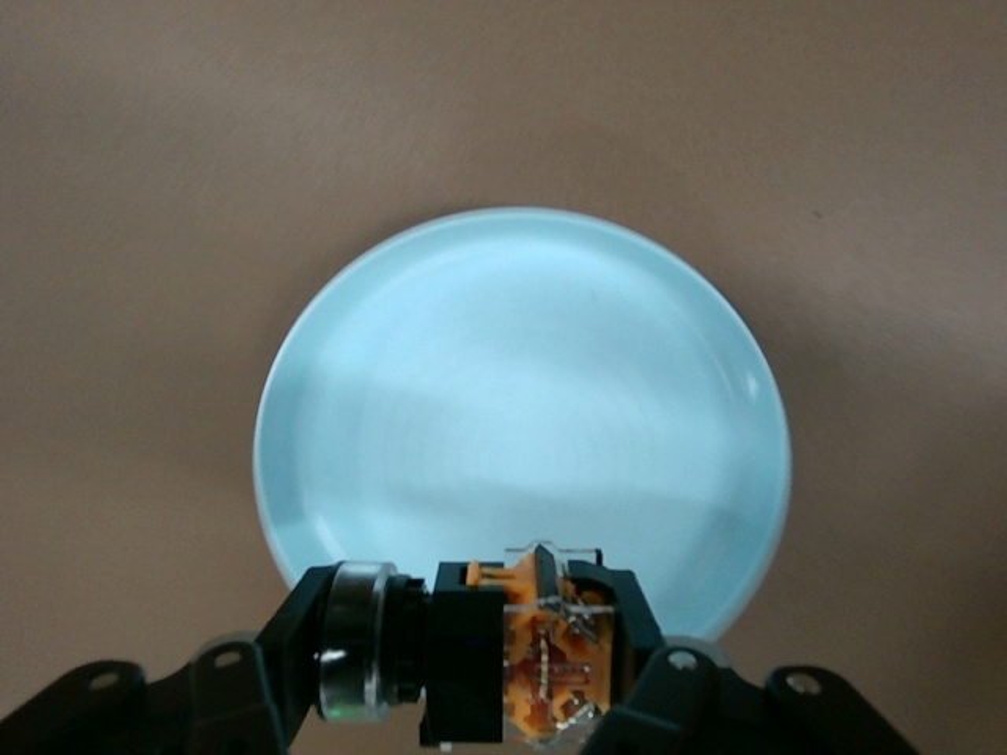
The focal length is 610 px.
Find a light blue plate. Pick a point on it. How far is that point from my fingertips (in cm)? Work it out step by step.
Where the fingertips would meet: at (470, 614), depth ≈ 16.4 cm
Light blue plate: at (512, 378), depth ≈ 21.9 cm
Ahead = object depth − fingertip depth = 21.9 − 16.4 = 5.5 cm
Right of the fingertips ≈ 1.2 cm
Down from the fingertips ≈ -6.4 cm
Straight-line distance = √(ahead² + right² + down²) = √(5.5² + 1.2² + (-6.4)²) = 8.5 cm
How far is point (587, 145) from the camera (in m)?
0.204
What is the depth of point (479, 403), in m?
0.222
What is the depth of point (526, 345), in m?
0.216
